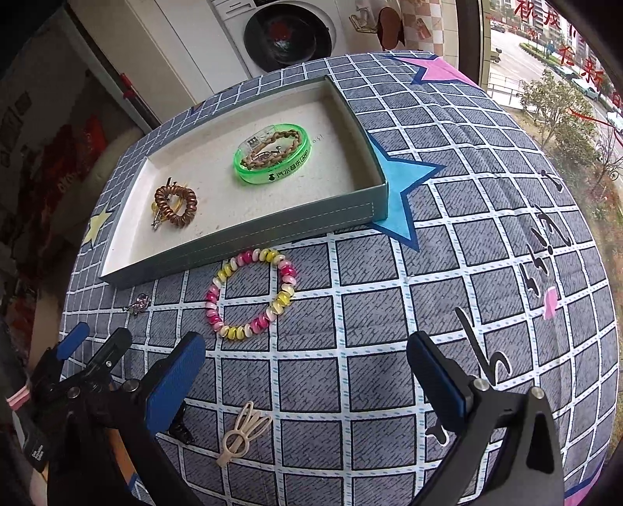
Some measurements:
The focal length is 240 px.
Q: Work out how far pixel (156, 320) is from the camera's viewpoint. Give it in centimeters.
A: 18.5 centimeters.
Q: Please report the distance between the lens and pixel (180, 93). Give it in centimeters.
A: 83.0 centimeters.
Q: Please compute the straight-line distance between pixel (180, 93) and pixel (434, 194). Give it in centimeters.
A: 126.0 centimeters.
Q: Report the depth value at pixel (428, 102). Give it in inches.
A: 7.9 inches.
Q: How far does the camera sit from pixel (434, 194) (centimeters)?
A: 15.8 centimeters.
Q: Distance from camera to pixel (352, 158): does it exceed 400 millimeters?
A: No.
